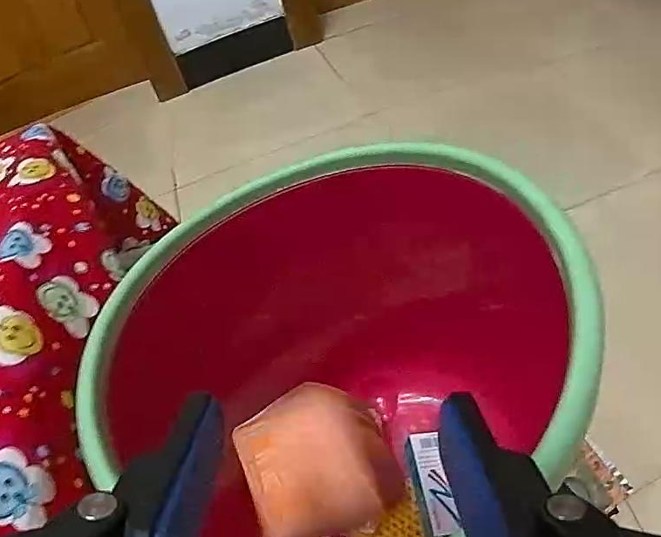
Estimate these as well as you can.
What's the extra depth of the surface at x=556, y=91 beyond the surface at x=355, y=154? (Unit: cm) Number only. 87.7
Tell me the distance between the camera and the surface at x=463, y=327. (Unit: cm) Number only. 35.9
In this picture, how far from the camera is the surface at x=393, y=360? (Unit: cm) Number only. 41.0
How much distance separates the camera from the surface at x=157, y=298? (Unit: cm) Number only. 29.3
The surface at x=4, y=86 vs the surface at x=279, y=262: is the first one nearer the camera? (yes/no) no
